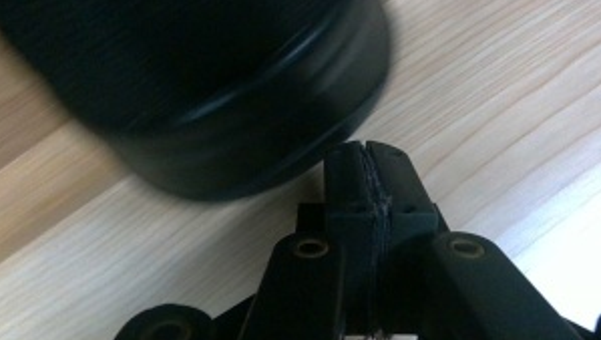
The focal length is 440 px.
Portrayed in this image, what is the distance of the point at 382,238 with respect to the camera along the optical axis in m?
0.078

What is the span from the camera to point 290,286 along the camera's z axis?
65 millimetres

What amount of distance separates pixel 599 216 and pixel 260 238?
9.3 centimetres

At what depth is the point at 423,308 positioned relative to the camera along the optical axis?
79 mm

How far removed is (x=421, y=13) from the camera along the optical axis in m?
0.131

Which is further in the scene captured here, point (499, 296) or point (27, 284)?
point (27, 284)

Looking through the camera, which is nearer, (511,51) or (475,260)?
(475,260)

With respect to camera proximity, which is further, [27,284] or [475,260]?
[27,284]

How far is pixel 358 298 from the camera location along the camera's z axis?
0.267 feet

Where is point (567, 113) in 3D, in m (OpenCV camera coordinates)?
(0.076, -0.016, 0.119)

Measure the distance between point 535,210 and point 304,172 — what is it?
2.51 inches

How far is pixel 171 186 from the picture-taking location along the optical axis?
0.125 meters

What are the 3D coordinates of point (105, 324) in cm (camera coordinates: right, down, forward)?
(-5.6, 4.5, 12.9)

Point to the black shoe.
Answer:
(199, 55)

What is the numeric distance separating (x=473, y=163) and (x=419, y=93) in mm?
26

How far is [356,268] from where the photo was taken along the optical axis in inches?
3.15

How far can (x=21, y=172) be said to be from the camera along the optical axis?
5.14 inches
